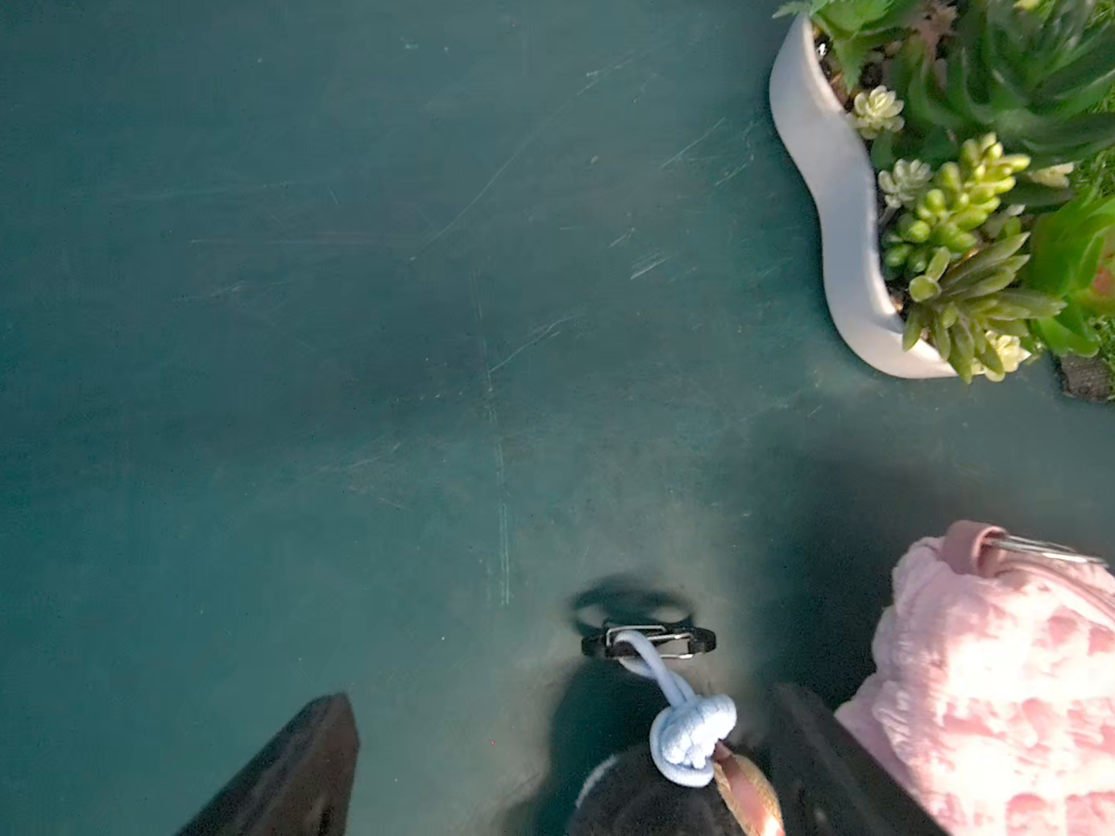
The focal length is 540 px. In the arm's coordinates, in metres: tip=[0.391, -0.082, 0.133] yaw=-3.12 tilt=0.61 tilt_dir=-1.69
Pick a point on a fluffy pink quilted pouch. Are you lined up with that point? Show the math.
Fluffy pink quilted pouch: pixel (1069, 709)
Going straight down, the gripper lands at: (536, 570)
Offset right in the image ≈ 0.146 m
Offset up in the image ≈ -0.026 m
Image right, in the arm's axes = (cos(yaw), sin(yaw)) = (cos(-3.12), sin(-3.12)) = (-1.000, -0.022)
Image up, in the arm's axes = (-sin(yaw), cos(yaw)) = (0.022, -1.000)
Move = offset right × image right + offset up × image up = 0.146 × (-1.000, -0.022) + (-0.026) × (0.022, -1.000) = (-0.147, 0.023) m
New position = tip + move = (0.391, -0.082) + (-0.147, 0.023) = (0.244, -0.059) m
Distance to move = √((-0.147)² + 0.023²) = 0.149 m
Lined up (within 0.02 m)? 0.149 ≥ 0.02, so no
